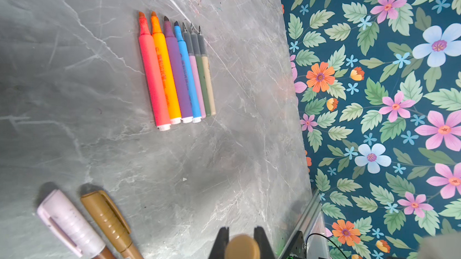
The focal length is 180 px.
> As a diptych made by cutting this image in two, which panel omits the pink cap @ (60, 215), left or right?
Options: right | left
right
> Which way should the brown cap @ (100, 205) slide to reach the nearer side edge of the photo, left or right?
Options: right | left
left
